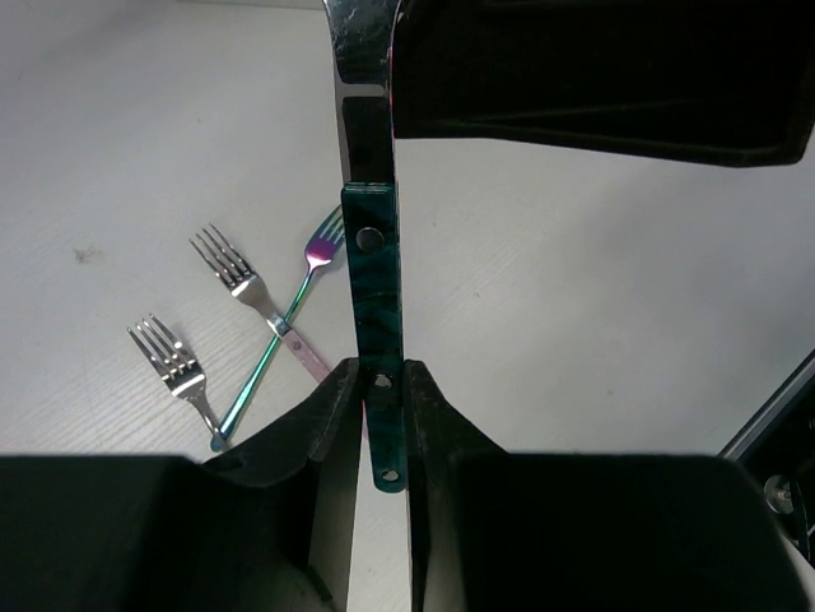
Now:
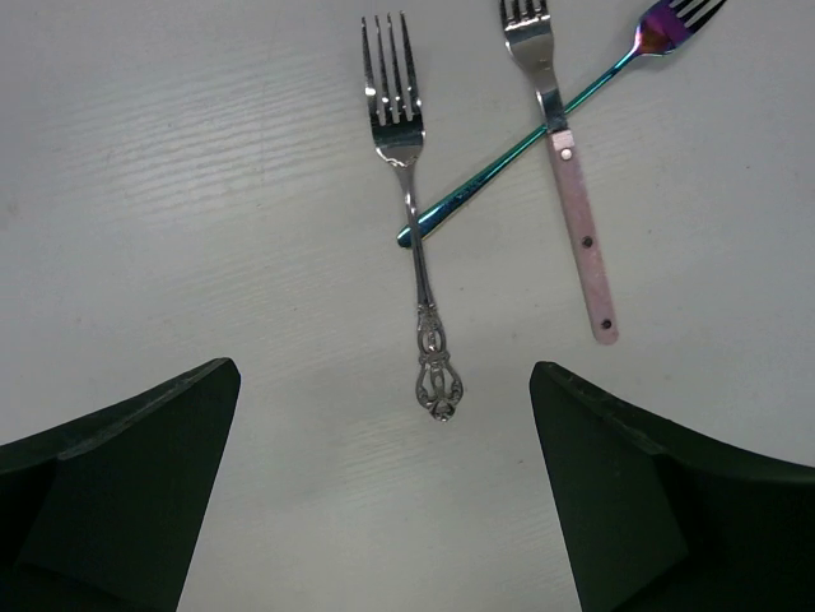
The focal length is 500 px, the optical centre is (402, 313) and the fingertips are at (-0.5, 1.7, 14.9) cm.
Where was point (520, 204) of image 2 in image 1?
[286, 387]
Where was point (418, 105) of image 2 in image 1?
[191, 356]
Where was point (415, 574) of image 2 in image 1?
out of view
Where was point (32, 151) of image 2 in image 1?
out of view
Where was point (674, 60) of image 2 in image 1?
[342, 260]
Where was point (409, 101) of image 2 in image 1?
[183, 356]
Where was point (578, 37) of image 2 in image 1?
[277, 271]
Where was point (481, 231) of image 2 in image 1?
[267, 416]
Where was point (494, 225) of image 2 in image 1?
[274, 408]
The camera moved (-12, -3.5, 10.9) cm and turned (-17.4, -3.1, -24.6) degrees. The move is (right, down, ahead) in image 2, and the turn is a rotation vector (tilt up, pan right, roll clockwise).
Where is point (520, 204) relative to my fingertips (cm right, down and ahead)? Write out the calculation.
Same point in image 1: (286, 387)
Lens distortion: small
Without the rotation = (286, 387) rotated by (17.4, 3.1, 24.6) degrees = (324, 189)
Parallax in x = 324 − 520 = -196 px
Pixels from centre = 324 − 402 = -78 px
Depth = (focal length × move right − pixels from centre × move ahead) / parallax = (500 × (-12) − (-78) × 10.9) / (-196) = (-6000 − (-850.2)) / (-196) = -5149.8 / (-196) = 26.3 cm
Right of the camera = (x − centre x) × depth / focal length = (520 − 402) × 26.3 / 500 = 6.2 cm
Down from the camera = (y − centre y) × depth / focal length = (204 − 313) × 26.3 / 500 = -5.7 cm
From the fingertips = (right, down, depth) − fingertips = (6.2, -5.7, 26.3) − (-0.5, 1.7, 14.9) = (6.7, -7.4, 11.4) cm
Would the fingertips close on that exact spot? no
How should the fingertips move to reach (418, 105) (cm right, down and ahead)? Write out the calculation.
Same point in image 1: (191, 356)
Lens distortion: small
Without the rotation = (191, 356) rotated by (17.4, 3.1, 24.6) degrees = (247, 118)
Parallax in x = 247 − 418 = -171 px
Pixels from centre = 247 − 402 = -155 px
Depth = (focal length × move right − pixels from centre × move ahead) / parallax = (500 × (-12) − (-155) × 10.9) / (-171) = (-6000 − (-1689.5)) / (-171) = -4310.5 / (-171) = 25.2 cm
Right of the camera = (x − centre x) × depth / focal length = (418 − 402) × 25.2 / 500 = 0.8 cm
Down from the camera = (y − centre y) × depth / focal length = (105 − 313) × 25.2 / 500 = -10.5 cm
From the fingertips = (right, down, depth) − fingertips = (0.8, -10.5, 25.2) − (-0.5, 1.7, 14.9) = (1.3, -12.2, 10.3) cm
Would the fingertips close on that exact spot? no
